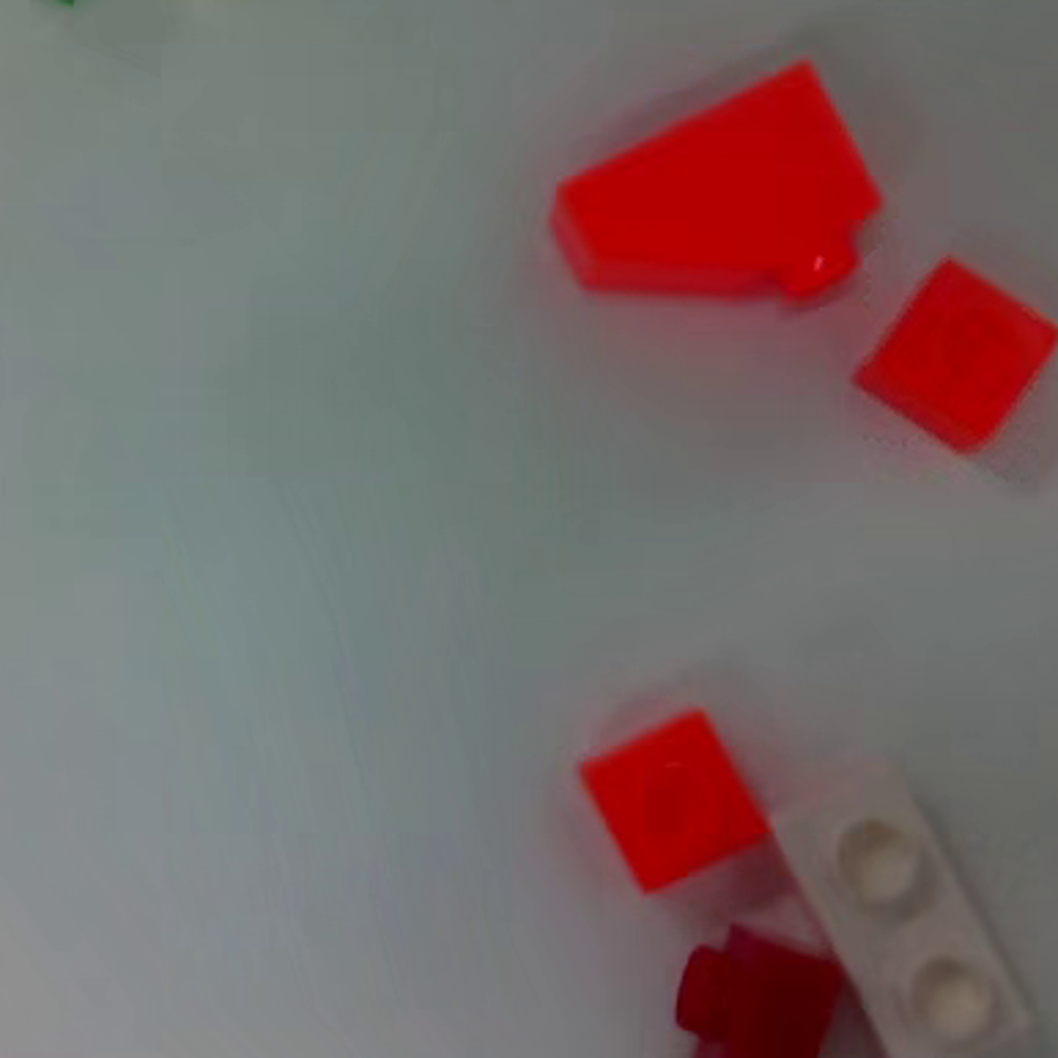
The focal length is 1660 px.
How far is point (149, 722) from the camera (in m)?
0.20
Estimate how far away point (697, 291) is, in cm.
19.8
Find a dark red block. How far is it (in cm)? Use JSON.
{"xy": [755, 1018], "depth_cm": 17.8}
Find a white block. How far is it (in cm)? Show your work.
Location: (900, 916)
Endpoints: (839, 958), (965, 891)
Span in the image = √((965 - 839)² + (958 - 891)²) = 143 px
Actual span ≈ 1.6 cm
Distance from the camera = focal length × actual span / span in the image = 1660 × 1.6 / 143 = 18.6 cm
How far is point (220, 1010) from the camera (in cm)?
19.3
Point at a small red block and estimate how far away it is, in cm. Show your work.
Location: (672, 798)
Endpoints: (640, 735), (709, 866)
Span in the image = √((709 - 640)² + (866 - 735)²) = 148 px
Actual span ≈ 1.6 cm
Distance from the camera = focal length × actual span / span in the image = 1660 × 1.6 / 148 = 17.9 cm
